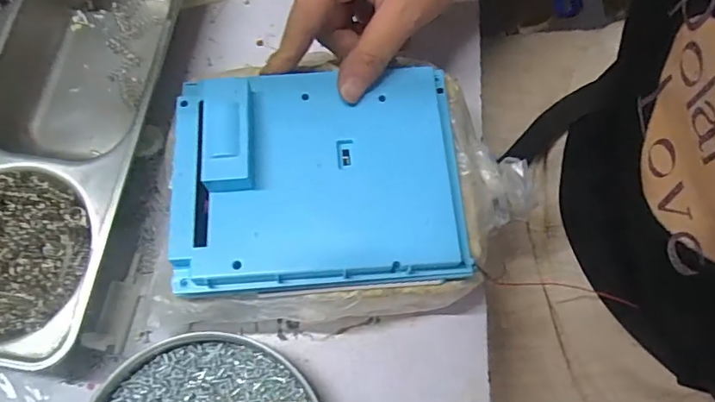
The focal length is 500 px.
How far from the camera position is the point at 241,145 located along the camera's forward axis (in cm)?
26.2

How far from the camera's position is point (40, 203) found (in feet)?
0.964

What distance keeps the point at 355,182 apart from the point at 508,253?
18.1 cm

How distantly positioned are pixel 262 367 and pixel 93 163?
15.7cm

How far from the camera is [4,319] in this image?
272mm

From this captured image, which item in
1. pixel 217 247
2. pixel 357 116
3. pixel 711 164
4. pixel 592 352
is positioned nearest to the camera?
pixel 711 164

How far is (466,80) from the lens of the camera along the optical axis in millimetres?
363

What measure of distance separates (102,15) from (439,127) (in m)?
0.264

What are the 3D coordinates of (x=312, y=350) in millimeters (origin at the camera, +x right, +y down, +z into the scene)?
(-27, 91, 306)

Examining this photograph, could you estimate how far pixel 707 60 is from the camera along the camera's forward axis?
0.635ft

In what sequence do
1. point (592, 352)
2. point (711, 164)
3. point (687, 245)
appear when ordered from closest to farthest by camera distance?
point (711, 164), point (687, 245), point (592, 352)

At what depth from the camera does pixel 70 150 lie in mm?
335

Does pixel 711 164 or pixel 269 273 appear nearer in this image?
pixel 711 164

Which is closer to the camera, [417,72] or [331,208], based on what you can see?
[331,208]

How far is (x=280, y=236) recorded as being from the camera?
264 mm

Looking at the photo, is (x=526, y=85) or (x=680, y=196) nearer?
(x=680, y=196)

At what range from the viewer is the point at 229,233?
262 millimetres

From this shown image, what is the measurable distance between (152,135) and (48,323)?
13.3cm

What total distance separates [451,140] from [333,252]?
102 mm

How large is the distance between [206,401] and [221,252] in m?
0.094

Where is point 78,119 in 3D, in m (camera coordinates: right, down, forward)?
(-0.190, -0.055, 0.343)

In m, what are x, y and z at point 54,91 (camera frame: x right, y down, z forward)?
(-0.210, -0.076, 0.350)

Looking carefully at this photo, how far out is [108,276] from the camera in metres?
0.310
